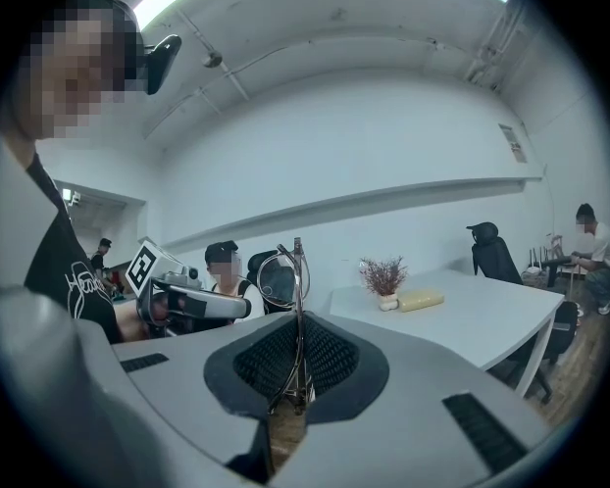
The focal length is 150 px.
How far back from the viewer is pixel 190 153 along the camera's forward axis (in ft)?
4.801

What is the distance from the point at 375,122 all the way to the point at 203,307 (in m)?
1.647

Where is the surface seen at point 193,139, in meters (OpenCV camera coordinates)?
(-1.519, -1.429, 1.469)

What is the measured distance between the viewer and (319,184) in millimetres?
1126

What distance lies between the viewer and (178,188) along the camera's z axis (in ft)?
4.860

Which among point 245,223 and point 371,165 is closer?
point 371,165

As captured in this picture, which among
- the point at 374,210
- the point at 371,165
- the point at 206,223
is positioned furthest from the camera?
the point at 206,223

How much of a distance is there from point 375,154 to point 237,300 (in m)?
1.358

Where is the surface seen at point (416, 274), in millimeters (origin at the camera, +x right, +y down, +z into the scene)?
(917, 257, 1050)

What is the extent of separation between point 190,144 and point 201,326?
243.2 cm

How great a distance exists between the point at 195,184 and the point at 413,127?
2335mm

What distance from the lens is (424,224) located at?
1.079 meters

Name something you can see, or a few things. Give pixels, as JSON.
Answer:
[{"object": "glasses", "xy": [279, 280]}]

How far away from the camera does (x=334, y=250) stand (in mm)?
1238

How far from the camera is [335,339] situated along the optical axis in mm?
75

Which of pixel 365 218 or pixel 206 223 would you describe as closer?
pixel 365 218

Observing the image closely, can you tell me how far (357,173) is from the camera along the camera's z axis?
3.503 ft

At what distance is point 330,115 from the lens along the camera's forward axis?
1118mm
